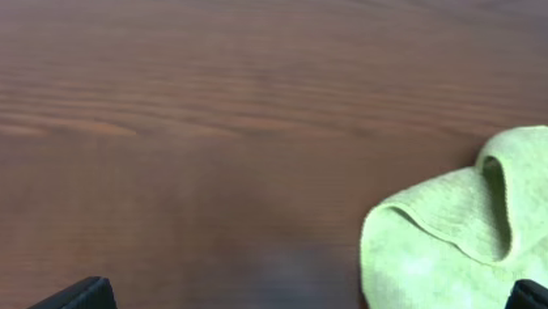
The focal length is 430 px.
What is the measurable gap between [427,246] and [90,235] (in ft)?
0.672

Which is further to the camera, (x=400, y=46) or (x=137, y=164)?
(x=400, y=46)

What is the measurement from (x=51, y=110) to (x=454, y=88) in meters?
0.344

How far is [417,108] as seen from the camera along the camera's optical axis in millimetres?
367

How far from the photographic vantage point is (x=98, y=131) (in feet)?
1.017

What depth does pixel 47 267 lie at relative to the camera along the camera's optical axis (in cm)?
23.8

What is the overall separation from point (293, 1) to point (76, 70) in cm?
24.2

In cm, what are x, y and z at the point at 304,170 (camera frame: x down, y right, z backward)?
(1.2, 2.2, -30.4)

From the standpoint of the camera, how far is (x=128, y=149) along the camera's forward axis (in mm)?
301

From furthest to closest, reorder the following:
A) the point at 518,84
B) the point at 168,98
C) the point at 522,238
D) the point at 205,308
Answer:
the point at 518,84, the point at 168,98, the point at 522,238, the point at 205,308

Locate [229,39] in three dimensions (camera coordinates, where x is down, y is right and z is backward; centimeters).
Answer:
(-11.0, -4.2, -41.0)

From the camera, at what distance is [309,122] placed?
33.9cm

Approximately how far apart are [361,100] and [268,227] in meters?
0.157

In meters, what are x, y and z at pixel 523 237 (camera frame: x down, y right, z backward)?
(0.055, 0.164, -0.267)

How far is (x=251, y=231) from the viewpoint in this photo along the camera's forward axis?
0.869 feet

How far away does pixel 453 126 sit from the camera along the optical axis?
0.355 m

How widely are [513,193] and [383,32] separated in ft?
0.817

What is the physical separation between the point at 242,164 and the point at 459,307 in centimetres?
16.6

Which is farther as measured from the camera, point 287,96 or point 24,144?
point 287,96

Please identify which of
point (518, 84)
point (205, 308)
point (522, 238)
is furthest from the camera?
point (518, 84)

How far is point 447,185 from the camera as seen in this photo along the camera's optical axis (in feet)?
0.946

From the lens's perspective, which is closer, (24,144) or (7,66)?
(24,144)

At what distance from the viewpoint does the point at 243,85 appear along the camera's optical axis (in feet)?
1.194
